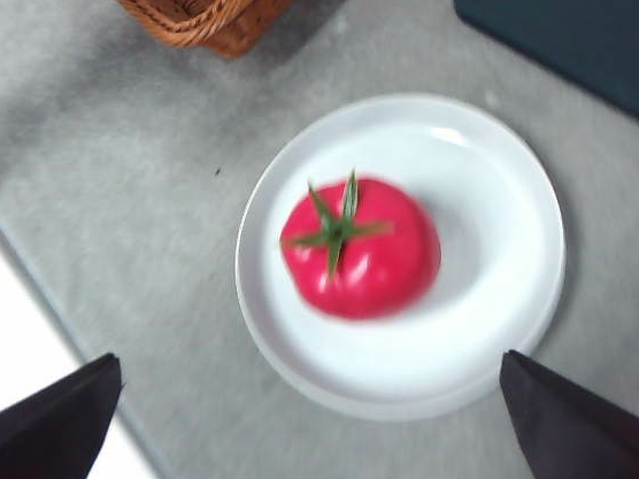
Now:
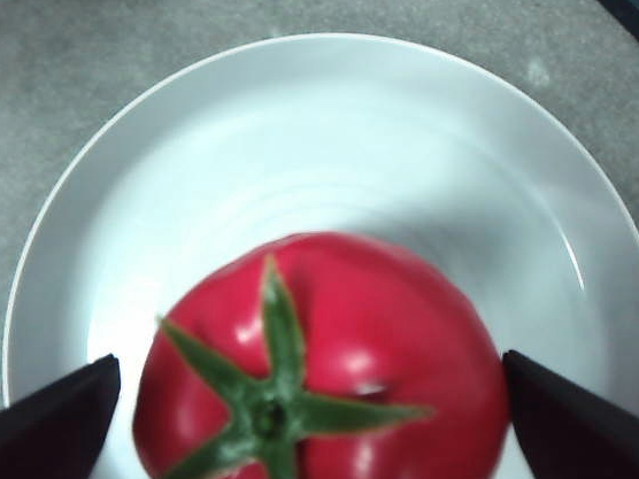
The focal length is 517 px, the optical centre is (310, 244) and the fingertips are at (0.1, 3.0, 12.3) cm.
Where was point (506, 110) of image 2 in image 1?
[469, 122]
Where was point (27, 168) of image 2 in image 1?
[240, 190]
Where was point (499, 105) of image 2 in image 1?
[465, 119]
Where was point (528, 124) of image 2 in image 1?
[480, 127]
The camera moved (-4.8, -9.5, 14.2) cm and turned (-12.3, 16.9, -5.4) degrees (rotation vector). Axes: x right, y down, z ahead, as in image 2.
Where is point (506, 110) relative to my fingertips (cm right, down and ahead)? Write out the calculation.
In image 1: (469, 122)
Lens distortion: small
With the camera's turn undone = (469, 122) rotated by (12.3, -16.9, 5.4) degrees = (333, 15)
Disparity in x = 333 - 506 = -173 px
Pixels from centre = 333 - 310 = 23 px
Depth = (focal length * move right - pixels from centre * move ahead) / disparity = (517 * (-4.8) - 23 * 14.2) / (-173) = (-2481.6 - 326.6) / (-173) = -2808.2 / (-173) = 16.2 cm
Right of the camera = (x - centre x) * depth / focal length = (506 - 310) * 16.2 / 517 = 6.1 cm
Down from the camera = (y - centre y) * depth / focal length = (110 - 244) * 16.2 / 517 = -4.2 cm
Offset = (right, down, depth) - fingertips = (6.1, -4.2, 16.2) - (0.1, 3.0, 12.3) = (6.0, -7.2, 3.9) cm
Between the fingers? no
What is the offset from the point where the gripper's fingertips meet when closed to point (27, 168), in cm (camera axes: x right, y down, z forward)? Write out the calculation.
In image 1: (240, 190)
Lens distortion: small
With the camera's turn undone = (240, 190) rotated by (12.3, -16.9, 5.4) degrees = (77, 47)
Disparity in y = 47 - 168 = -121 px
Pixels from centre = 47 - 244 = -197 px
Depth = (focal length * move down - pixels from centre * move ahead) / disparity = (517 * (-9.5) - (-197) * 14.2) / (-121) = (-4911.5 - (-2797.4)) / (-121) = -2114.1 / (-121) = 17.5 cm
Right of the camera = (x - centre x) * depth / focal length = (27 - 310) * 17.5 / 517 = -9.6 cm
Down from the camera = (y - centre y) * depth / focal length = (168 - 244) * 17.5 / 517 = -2.6 cm
Offset = (right, down, depth) - fingertips = (-9.6, -2.6, 17.5) - (0.1, 3.0, 12.3) = (-9.7, -5.6, 5.2) cm
Between the fingers? no
